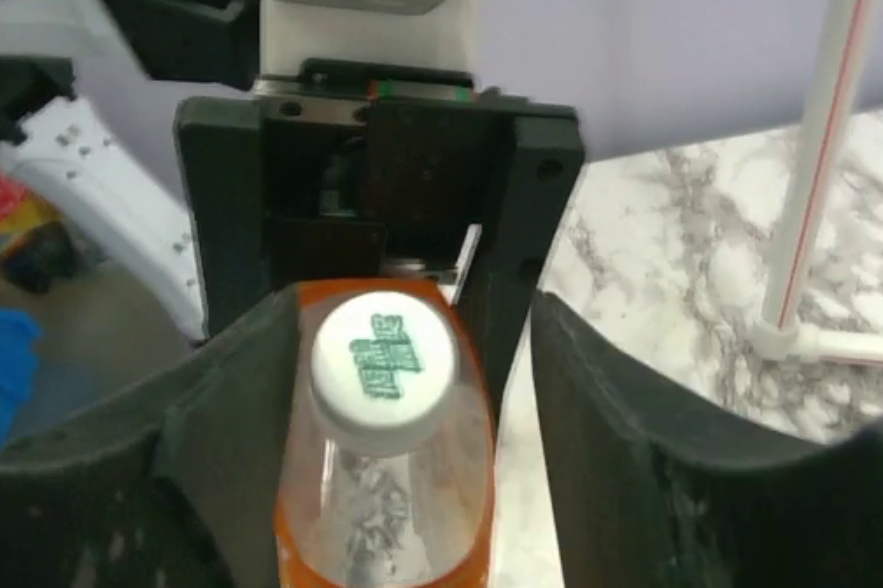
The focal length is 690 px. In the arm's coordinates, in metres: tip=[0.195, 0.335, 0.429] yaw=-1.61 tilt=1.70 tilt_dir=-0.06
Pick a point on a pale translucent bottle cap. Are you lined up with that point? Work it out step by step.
Pale translucent bottle cap: pixel (382, 354)
Spot straight below the gripper: (423, 324)
Gap right in the picture ≈ -0.009 m
Gap up in the picture ≈ -0.006 m
Picture right, in the arm's axes = (cos(yaw), sin(yaw)) = (cos(-1.61), sin(-1.61)) = (-0.039, -0.999)
Picture up, in the arm's axes = (-sin(yaw), cos(yaw)) = (0.999, -0.039)
Move = gap right × picture right + gap up × picture up = -0.009 × (-0.039, -0.999) + (-0.006) × (0.999, -0.039) = (-0.006, 0.009) m
Goal = tip + move = (0.195, 0.335) + (-0.006, 0.009) = (0.189, 0.344) m
Length of the move = √((-0.006)² + 0.009²) = 0.011 m
Lined up (within 0.02 m)? 0.011 < 0.02, so yes
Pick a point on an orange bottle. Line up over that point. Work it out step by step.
Orange bottle: pixel (388, 480)
Spot straight below the gripper: (423, 324)
Gap right in the picture ≈ -0.014 m
Gap up in the picture ≈ -0.020 m
Picture right, in the arm's axes = (cos(yaw), sin(yaw)) = (cos(-1.61), sin(-1.61)) = (-0.039, -0.999)
Picture up, in the arm's axes = (-sin(yaw), cos(yaw)) = (0.999, -0.039)
Move = gap right × picture right + gap up × picture up = -0.014 × (-0.039, -0.999) + (-0.020) × (0.999, -0.039) = (-0.019, 0.015) m
Goal = tip + move = (0.195, 0.335) + (-0.019, 0.015) = (0.176, 0.350) m
Length of the move = √((-0.019)² + 0.015²) = 0.024 m
Lined up to begin with (within 0.02 m)? 0.024 ≥ 0.02, so no
